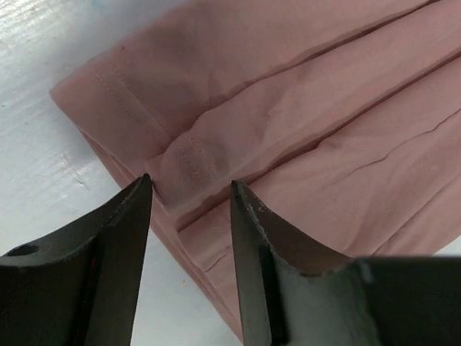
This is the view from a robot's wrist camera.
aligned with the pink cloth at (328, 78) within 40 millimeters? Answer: No
